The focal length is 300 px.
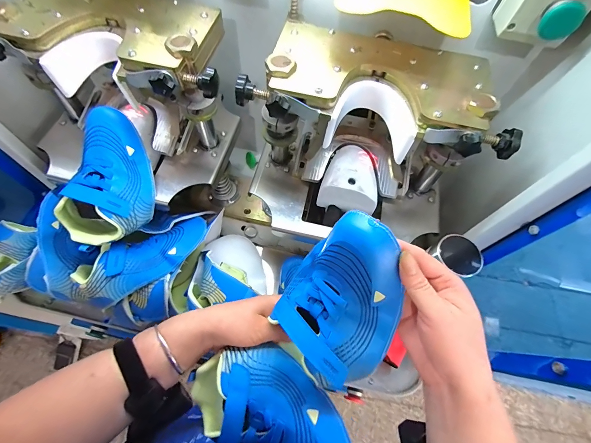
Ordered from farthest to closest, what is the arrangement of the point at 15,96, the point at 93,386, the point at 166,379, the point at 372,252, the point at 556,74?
the point at 15,96 > the point at 556,74 > the point at 166,379 > the point at 93,386 > the point at 372,252

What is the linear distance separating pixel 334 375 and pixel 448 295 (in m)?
0.131

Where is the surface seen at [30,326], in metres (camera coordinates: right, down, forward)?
(-0.831, 0.330, 0.928)

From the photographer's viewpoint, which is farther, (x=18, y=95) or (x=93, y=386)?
(x=18, y=95)

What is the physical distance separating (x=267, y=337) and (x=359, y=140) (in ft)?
1.118

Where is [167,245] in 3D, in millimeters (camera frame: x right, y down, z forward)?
(-216, 40, 499)

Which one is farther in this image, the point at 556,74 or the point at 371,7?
the point at 556,74

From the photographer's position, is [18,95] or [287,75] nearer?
[287,75]

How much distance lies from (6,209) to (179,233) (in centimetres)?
44.8

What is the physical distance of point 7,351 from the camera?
1260 millimetres

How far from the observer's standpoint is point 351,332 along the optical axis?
0.294 metres

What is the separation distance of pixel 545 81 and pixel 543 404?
1507mm

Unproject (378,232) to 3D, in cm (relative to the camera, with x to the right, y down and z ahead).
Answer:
(7.4, 1.0, 26.5)

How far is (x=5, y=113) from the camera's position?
0.479m

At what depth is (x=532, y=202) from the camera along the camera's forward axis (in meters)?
0.341

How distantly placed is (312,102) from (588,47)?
0.323 meters

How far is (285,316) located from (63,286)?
416 mm

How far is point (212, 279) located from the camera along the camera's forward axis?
483 mm

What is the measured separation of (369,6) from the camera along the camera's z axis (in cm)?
32.7

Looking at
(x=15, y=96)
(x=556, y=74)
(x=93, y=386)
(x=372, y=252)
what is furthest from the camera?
(x=15, y=96)

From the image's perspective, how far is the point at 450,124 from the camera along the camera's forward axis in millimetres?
355

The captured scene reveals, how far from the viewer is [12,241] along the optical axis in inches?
19.59

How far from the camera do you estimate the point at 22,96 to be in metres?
0.483
